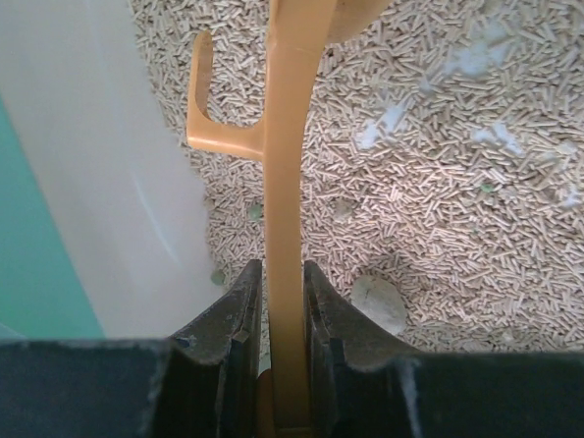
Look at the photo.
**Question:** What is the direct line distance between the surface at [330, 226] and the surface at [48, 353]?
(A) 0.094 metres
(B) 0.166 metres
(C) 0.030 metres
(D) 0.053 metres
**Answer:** B

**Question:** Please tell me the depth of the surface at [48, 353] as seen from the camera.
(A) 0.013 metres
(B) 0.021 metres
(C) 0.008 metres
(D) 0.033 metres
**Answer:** D

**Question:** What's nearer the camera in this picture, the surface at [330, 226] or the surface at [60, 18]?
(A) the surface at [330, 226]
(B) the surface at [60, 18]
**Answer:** B

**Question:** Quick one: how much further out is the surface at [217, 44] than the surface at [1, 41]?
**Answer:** 0.030 metres

